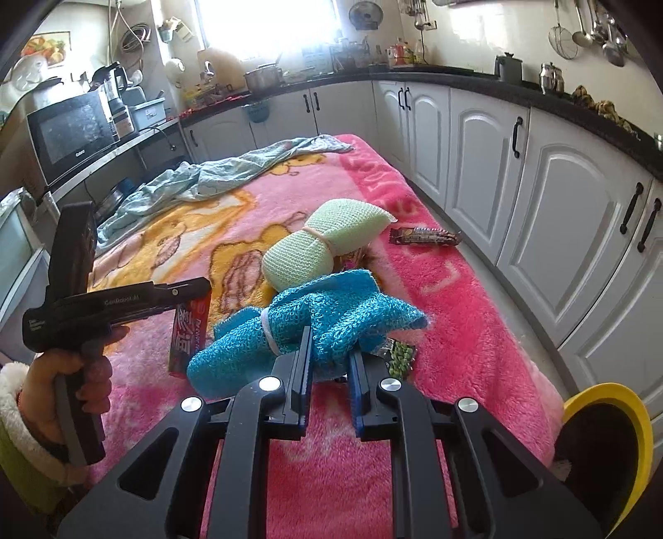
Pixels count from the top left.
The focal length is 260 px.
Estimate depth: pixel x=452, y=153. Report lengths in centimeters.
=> 87.6cm
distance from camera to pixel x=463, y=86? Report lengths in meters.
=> 0.605m
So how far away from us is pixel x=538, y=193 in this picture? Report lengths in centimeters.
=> 50.8cm
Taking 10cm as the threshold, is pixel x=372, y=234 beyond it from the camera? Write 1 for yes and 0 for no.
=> 1
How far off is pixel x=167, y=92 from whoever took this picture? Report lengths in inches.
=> 47.3in
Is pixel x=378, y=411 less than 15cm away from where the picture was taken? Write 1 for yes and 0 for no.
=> 1
